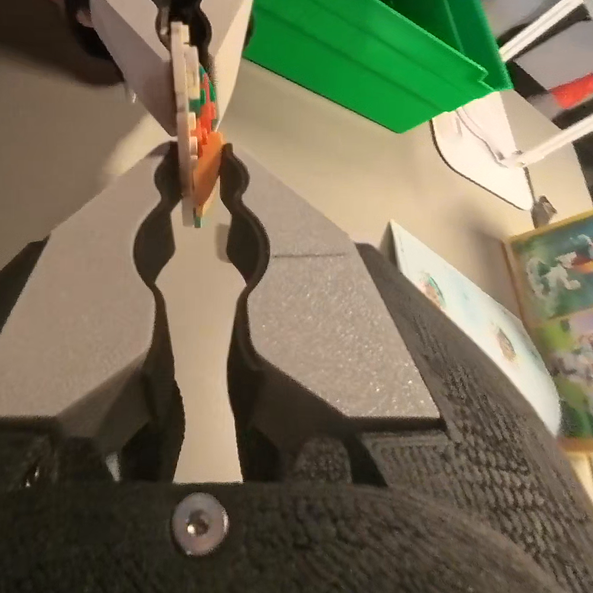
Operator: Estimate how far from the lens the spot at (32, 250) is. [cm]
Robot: Approximately 8.5 centimeters.
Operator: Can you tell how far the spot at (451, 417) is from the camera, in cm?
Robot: Looks like 7.5 centimeters.
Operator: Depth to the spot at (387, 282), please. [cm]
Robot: The depth is 9.2 centimeters.
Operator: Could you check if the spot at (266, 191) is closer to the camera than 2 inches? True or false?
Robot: False
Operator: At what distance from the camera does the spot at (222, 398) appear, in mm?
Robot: Roughly 268 millimeters.
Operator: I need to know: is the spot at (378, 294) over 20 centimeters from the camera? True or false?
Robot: False
